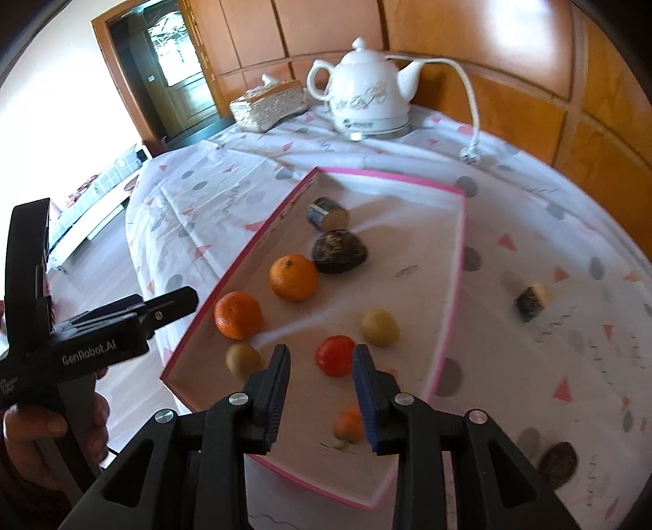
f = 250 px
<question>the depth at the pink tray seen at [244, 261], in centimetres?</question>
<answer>about 23.8 centimetres</answer>
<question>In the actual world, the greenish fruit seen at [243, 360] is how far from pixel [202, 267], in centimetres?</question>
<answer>about 15.2 centimetres</answer>
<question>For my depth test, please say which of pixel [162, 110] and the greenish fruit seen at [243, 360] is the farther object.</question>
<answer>pixel [162, 110]</answer>
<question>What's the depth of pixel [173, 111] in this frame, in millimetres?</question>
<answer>about 2721 millimetres</answer>
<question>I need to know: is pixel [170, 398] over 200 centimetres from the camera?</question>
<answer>no</answer>
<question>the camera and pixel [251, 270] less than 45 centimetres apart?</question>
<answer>yes</answer>
